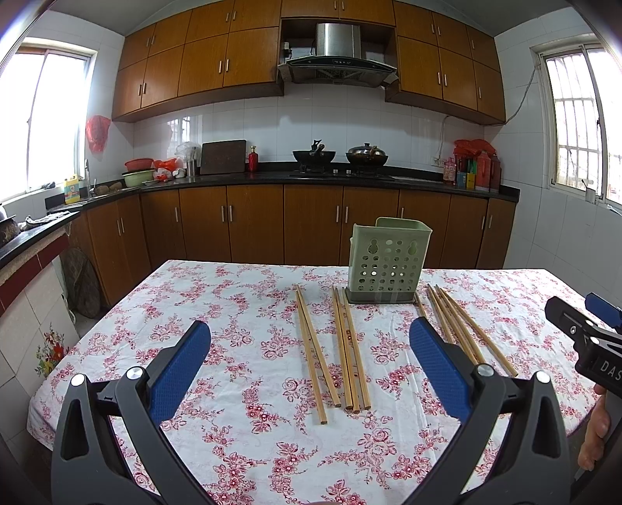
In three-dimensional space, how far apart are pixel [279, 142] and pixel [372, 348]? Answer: 189.8 centimetres
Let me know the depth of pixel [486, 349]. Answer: Roughly 27.1 centimetres.
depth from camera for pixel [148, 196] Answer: Approximately 143.8 centimetres.
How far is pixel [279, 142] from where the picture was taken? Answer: It's about 184.6 centimetres away.
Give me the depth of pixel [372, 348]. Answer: 30.1 centimetres or so.
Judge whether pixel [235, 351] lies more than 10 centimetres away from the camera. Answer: Yes
